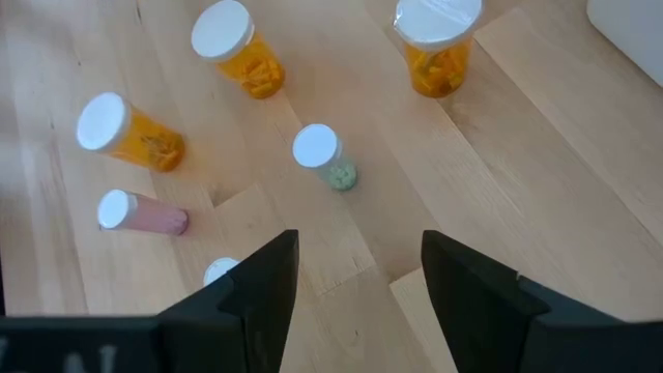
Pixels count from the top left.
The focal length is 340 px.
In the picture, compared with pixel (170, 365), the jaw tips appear higher.
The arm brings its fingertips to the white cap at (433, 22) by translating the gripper 0.04 m right, 0.07 m up and 0.10 m forward.
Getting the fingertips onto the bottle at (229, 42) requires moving 0.08 m left, 0.07 m up and 0.14 m forward.
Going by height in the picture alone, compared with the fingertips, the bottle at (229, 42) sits higher.
